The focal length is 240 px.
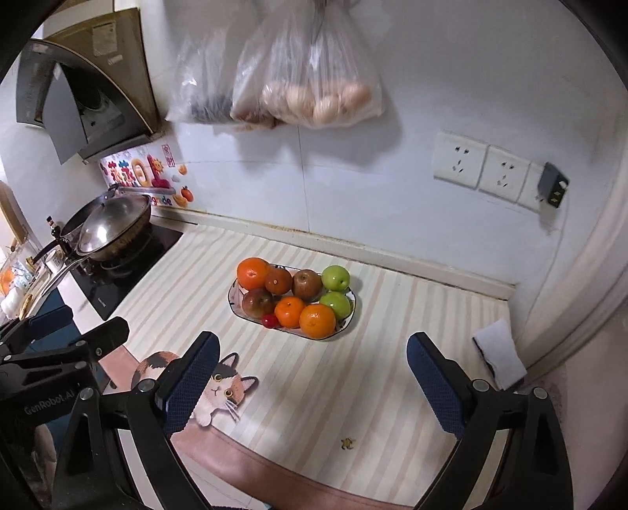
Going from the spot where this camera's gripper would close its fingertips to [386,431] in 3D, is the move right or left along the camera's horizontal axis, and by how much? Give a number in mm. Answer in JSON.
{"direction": "right", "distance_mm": 117}

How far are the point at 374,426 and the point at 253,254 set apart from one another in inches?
19.28

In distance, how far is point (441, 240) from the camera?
450mm

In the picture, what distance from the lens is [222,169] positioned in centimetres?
55.6

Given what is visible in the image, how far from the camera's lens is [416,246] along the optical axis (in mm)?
489

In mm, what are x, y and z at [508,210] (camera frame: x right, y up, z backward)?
(362, 104, -332)

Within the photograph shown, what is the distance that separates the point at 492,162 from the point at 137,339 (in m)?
0.807

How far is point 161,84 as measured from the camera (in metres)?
0.402

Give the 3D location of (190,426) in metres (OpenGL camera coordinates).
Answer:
(-0.217, -0.283, -0.321)

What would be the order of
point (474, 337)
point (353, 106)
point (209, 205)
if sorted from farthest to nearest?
point (209, 205)
point (474, 337)
point (353, 106)

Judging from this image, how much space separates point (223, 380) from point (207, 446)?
133 millimetres

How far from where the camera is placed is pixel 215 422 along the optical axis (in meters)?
0.332

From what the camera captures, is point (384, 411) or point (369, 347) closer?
point (384, 411)

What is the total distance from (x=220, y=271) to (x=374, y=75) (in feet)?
1.777

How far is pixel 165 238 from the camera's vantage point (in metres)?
0.713

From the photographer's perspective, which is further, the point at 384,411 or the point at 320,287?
the point at 320,287

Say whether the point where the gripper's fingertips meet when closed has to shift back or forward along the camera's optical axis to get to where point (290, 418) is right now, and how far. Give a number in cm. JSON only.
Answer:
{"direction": "forward", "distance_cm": 21.0}

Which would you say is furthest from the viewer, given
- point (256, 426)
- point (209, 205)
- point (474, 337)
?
point (209, 205)

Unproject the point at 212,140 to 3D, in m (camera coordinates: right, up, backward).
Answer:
(-0.245, 0.309, -0.499)

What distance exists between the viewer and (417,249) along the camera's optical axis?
0.495m

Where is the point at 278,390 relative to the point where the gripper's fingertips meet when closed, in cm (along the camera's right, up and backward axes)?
(-5.9, -17.5, -24.7)

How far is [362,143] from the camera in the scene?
383 millimetres

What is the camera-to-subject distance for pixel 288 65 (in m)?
0.255

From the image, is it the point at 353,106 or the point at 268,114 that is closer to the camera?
the point at 353,106

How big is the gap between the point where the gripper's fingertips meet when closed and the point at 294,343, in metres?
0.330

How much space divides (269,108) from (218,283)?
0.410 meters
